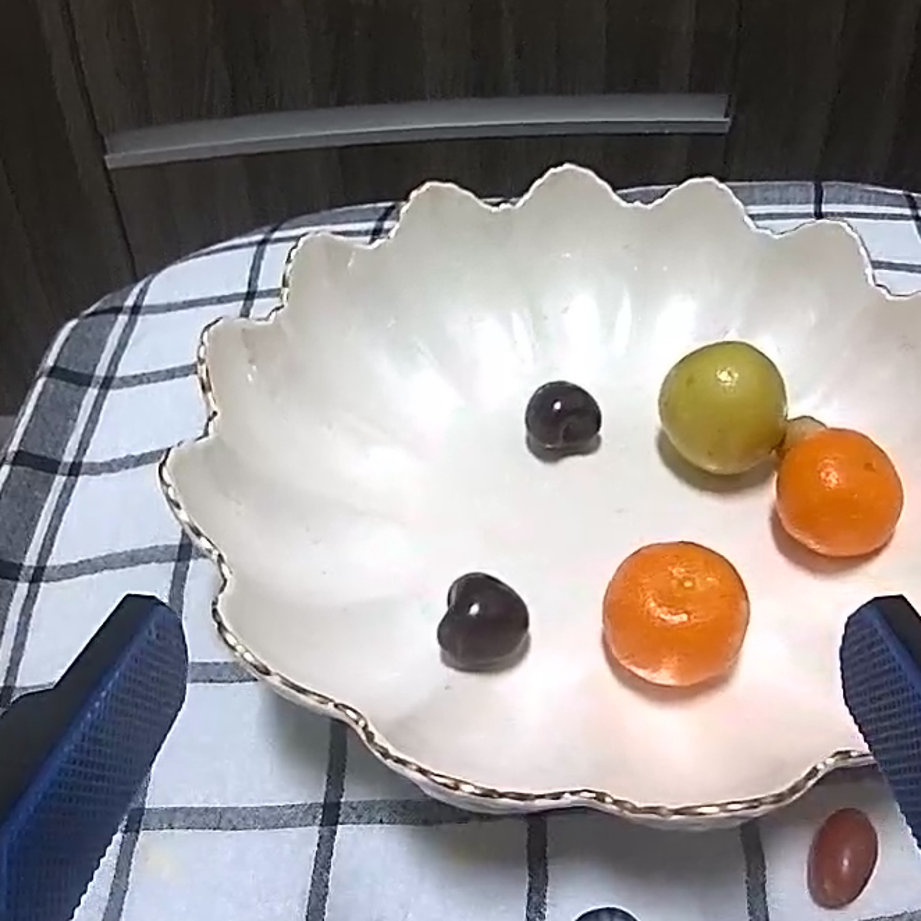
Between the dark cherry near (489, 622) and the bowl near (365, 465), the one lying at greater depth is the bowl.
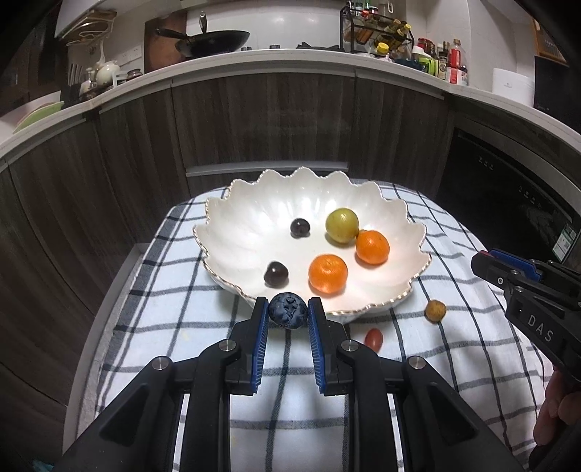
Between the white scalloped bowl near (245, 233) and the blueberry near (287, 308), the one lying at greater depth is the white scalloped bowl.
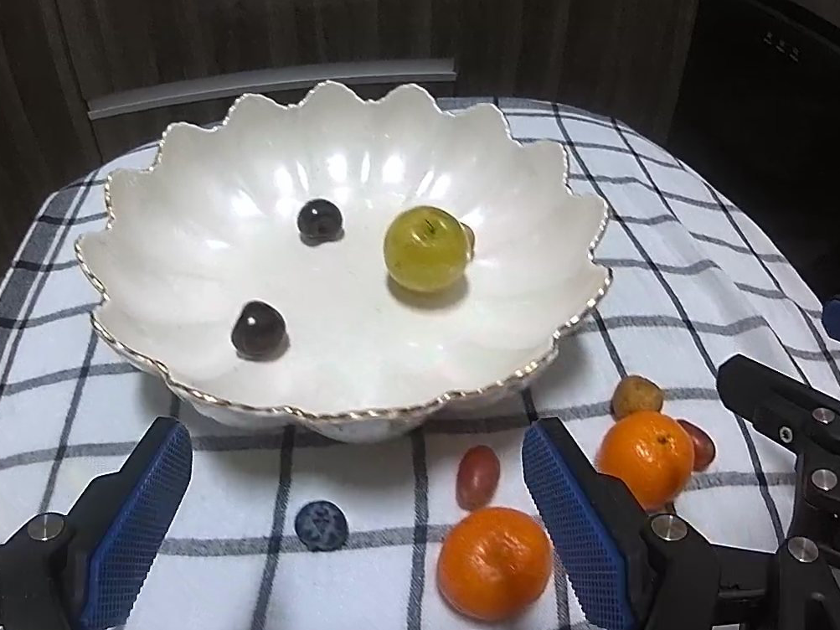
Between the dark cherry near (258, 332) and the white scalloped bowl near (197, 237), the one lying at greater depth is the white scalloped bowl.
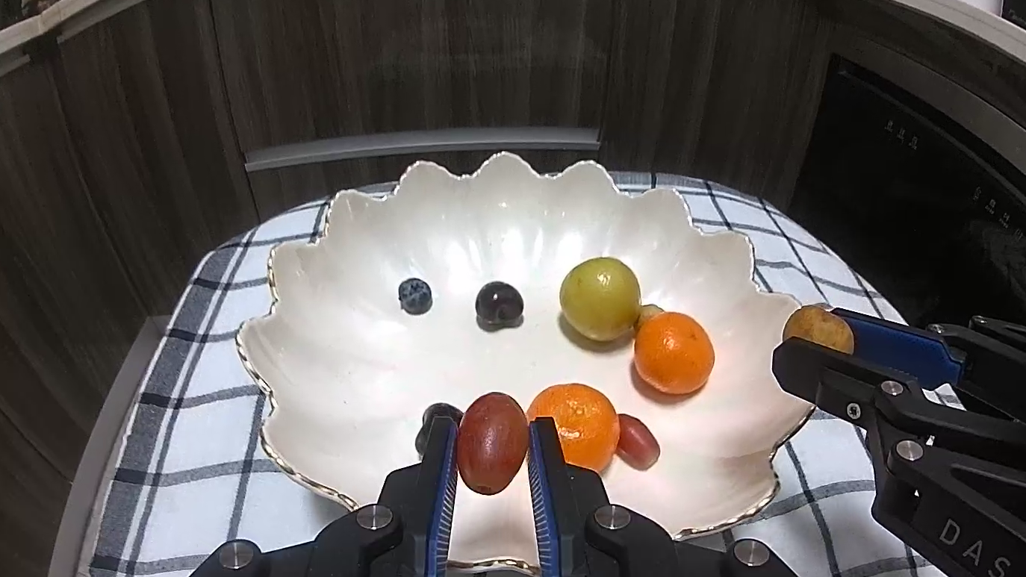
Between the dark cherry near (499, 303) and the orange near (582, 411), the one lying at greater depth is the dark cherry.
